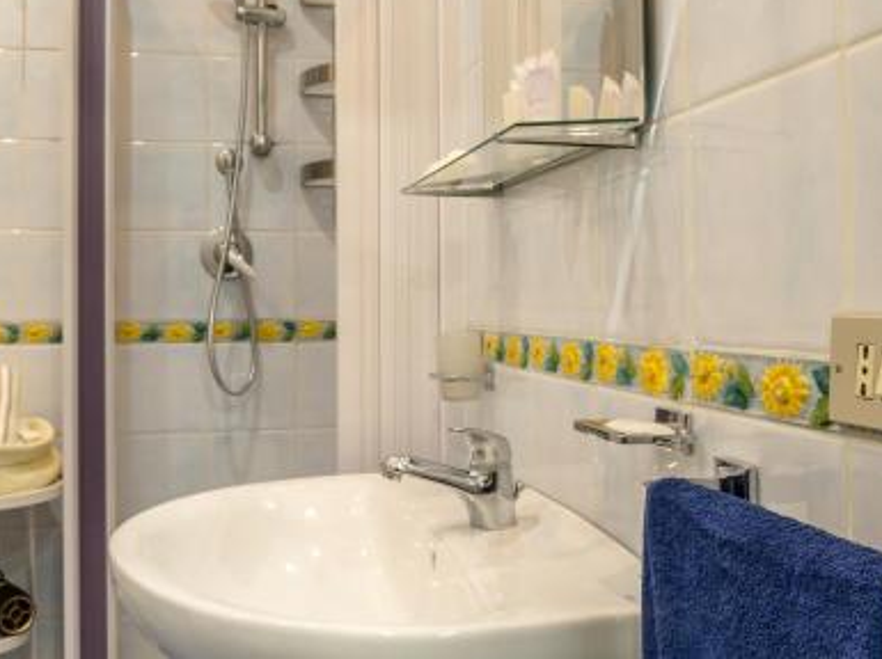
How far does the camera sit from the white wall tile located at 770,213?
approx. 923 mm
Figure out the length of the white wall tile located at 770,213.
approx. 214 mm
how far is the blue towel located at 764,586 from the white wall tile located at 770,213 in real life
approx. 296 mm
